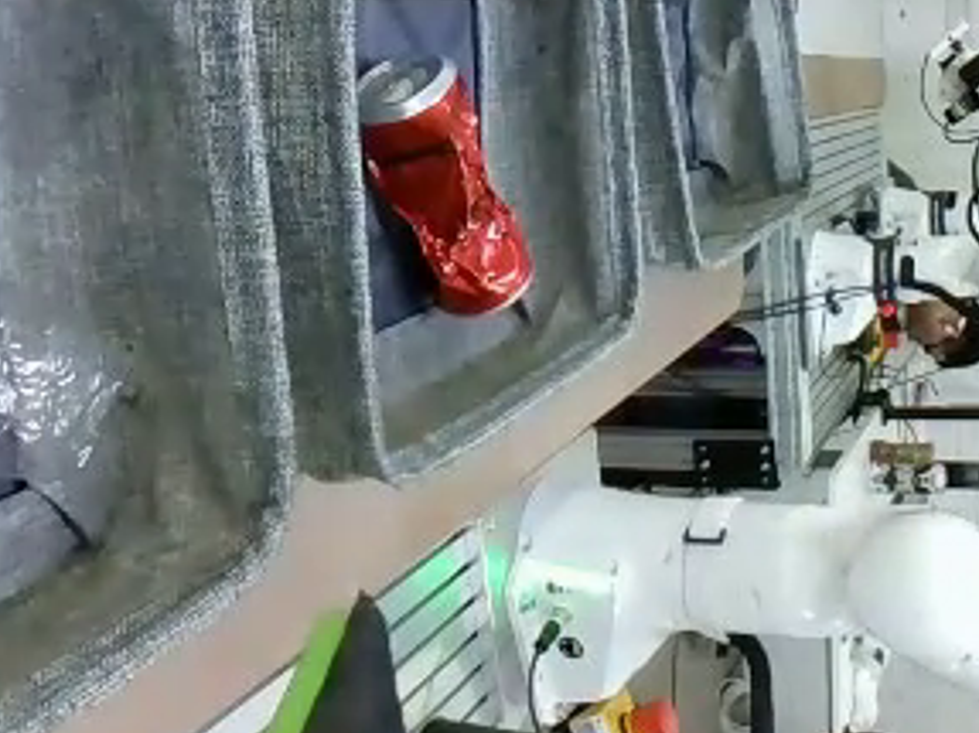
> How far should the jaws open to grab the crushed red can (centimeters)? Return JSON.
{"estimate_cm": 4.7}
